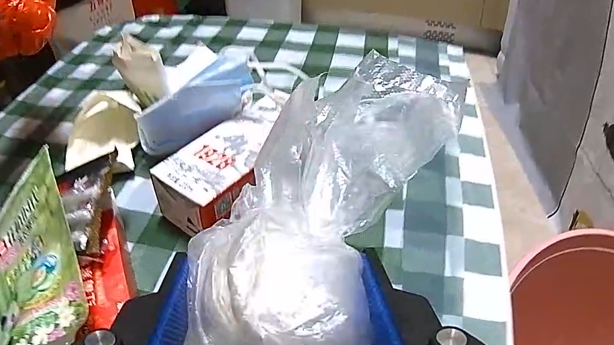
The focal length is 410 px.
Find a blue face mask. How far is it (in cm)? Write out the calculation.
Position in the image: (220, 90)
Opposite edges: (185, 85), (215, 125)
Apparent size = sqrt((215 - 185)**2 + (125 - 85)**2) = 50 px
Real size ~ 3.4 cm
Depth = focal length * real size / apparent size = 410 * 3.4 / 50 = 27.9 cm
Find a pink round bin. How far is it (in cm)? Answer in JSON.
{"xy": [600, 296], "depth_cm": 27.9}
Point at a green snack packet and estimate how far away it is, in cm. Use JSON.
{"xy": [37, 302], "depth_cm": 16.1}
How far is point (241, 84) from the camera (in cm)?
27.5
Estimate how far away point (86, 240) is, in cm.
19.4
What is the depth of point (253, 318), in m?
0.094
